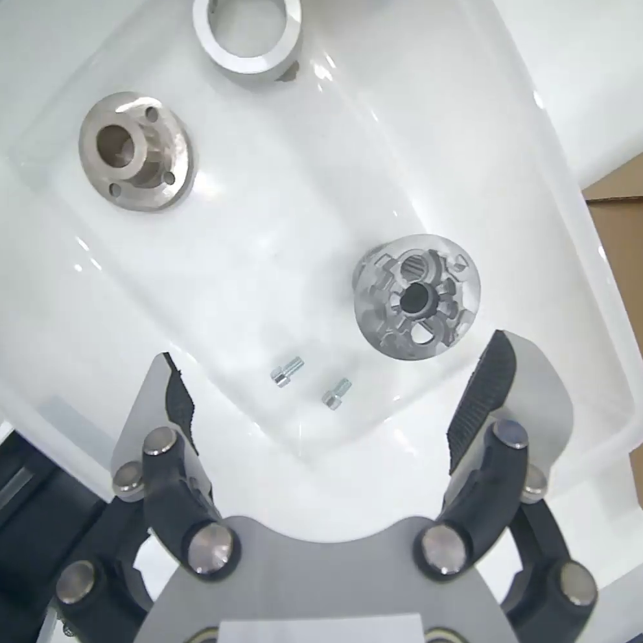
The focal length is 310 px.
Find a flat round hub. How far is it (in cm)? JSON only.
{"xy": [159, 144], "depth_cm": 15.8}
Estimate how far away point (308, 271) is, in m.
0.197
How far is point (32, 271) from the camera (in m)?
0.180
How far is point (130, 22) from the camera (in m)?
0.144
